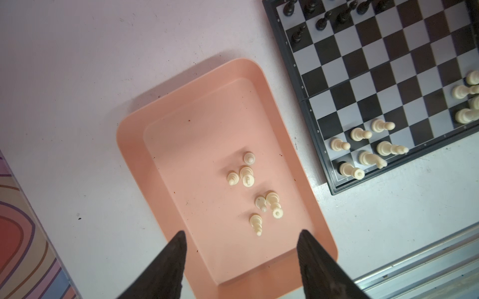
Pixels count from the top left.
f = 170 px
- Which direction of camera yaw, right or left, would bring the black pawn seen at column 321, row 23 closer to the middle of the image?
- right
- To tow the black pawn toward the nearer side edge of the picture, do you pull it right?
- yes
